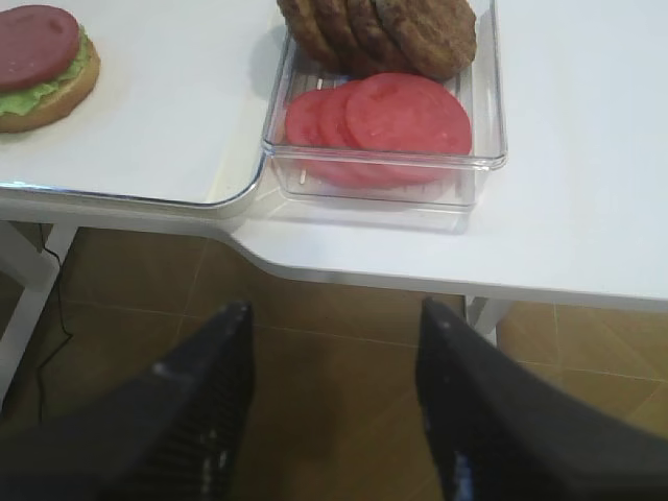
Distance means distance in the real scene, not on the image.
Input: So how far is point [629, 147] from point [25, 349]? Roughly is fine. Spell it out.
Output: one hundred twenty centimetres
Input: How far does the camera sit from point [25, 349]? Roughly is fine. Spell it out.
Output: one hundred eleven centimetres
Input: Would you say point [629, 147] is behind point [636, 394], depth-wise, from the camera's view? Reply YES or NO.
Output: NO
